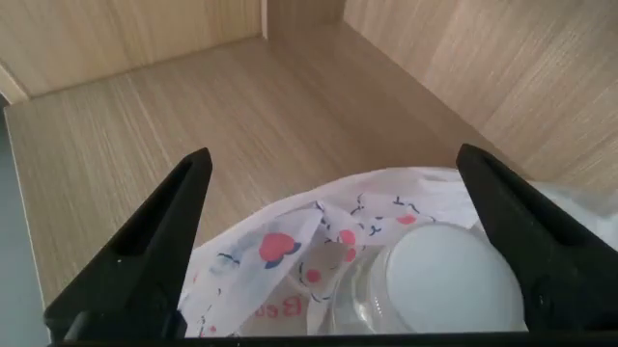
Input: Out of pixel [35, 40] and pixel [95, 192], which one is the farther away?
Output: pixel [35, 40]
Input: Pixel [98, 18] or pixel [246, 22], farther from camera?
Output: pixel [246, 22]
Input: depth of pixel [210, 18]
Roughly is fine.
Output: 40 centimeters
